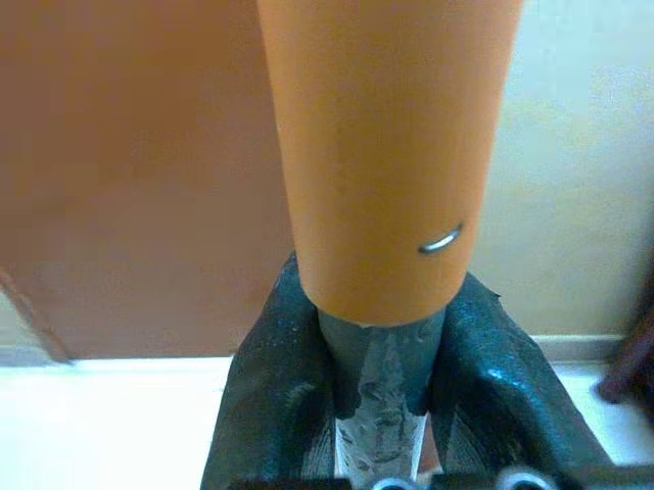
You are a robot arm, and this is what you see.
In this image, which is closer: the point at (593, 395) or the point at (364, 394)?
The point at (364, 394)
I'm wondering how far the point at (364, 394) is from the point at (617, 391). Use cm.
Roughly 103.3 centimetres
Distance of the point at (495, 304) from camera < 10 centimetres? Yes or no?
Yes
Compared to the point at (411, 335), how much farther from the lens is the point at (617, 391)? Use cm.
Roughly 80.6 centimetres
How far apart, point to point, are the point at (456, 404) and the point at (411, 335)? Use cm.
Roughly 1.4 centimetres
